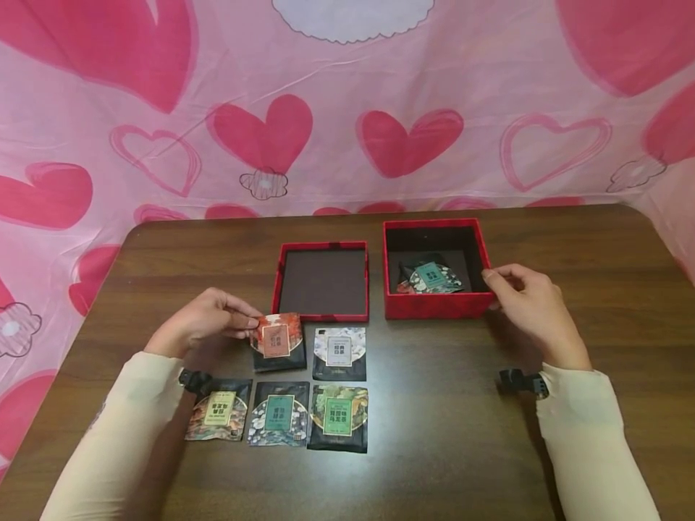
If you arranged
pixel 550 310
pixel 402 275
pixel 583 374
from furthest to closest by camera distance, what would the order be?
pixel 402 275 → pixel 550 310 → pixel 583 374

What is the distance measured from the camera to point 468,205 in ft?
2.148

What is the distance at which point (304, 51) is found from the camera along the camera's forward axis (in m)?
0.407

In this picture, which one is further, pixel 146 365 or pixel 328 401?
pixel 328 401

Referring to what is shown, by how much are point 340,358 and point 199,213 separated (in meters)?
0.442

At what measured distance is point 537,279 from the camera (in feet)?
1.389

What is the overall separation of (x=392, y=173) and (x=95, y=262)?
1.945 feet

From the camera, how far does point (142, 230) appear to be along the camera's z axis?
0.703 metres

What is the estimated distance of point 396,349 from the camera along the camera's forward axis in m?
0.509

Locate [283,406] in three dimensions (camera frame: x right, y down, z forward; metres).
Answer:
(-0.089, 0.227, 0.468)

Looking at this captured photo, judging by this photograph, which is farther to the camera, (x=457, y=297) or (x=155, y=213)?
(x=155, y=213)

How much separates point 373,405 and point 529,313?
0.244 meters

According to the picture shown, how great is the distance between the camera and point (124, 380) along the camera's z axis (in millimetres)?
367

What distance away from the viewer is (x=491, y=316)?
52.5 cm

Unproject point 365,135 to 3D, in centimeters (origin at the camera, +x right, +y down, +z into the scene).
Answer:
(2.7, -21.1, 50.8)

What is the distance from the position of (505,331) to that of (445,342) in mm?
90

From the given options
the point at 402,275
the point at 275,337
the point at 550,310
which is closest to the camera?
the point at 550,310

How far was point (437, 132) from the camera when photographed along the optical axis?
50.4 centimetres

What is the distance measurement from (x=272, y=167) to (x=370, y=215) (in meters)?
0.213

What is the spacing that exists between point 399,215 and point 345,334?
0.286 m

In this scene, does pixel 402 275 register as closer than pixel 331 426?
No

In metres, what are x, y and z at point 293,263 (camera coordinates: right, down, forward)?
(-0.099, 0.006, 0.605)

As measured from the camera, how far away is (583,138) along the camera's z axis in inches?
19.83
